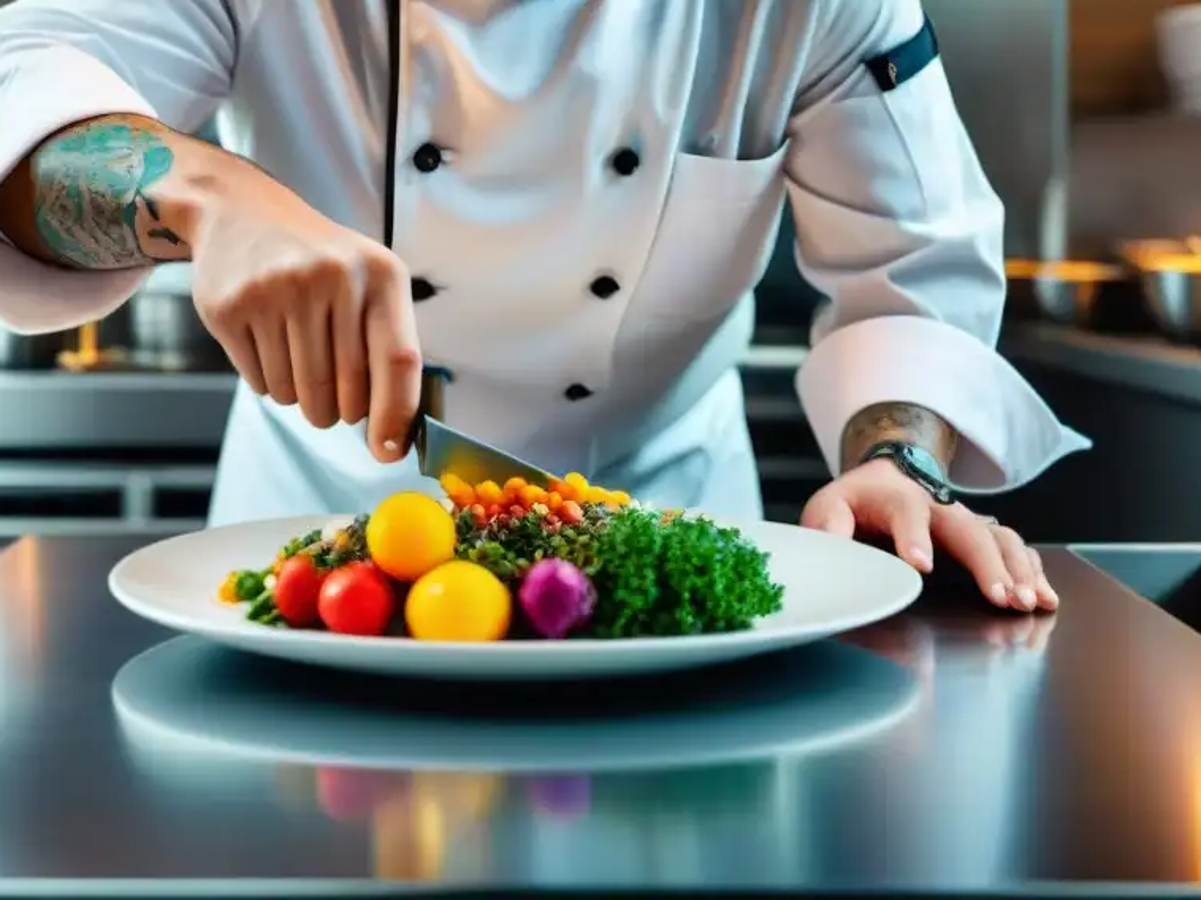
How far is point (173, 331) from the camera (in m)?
3.26
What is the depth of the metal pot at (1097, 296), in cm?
333.4
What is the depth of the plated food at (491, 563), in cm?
89.0
